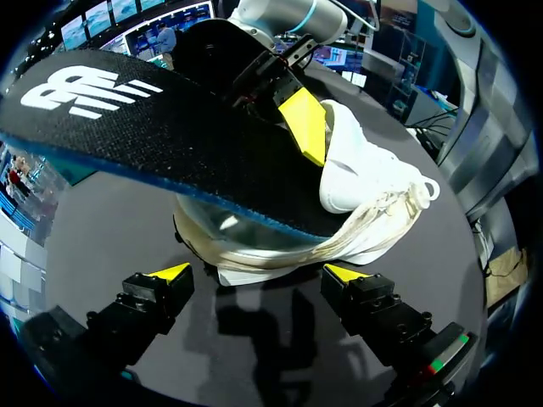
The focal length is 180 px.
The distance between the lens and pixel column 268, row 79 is 11.6 cm.
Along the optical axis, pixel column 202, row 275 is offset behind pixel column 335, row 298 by 8.8 cm.
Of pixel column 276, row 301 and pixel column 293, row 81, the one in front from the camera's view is pixel column 293, row 81.
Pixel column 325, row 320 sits 14.9 cm from the camera.
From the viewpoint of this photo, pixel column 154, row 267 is 18.3 cm away.
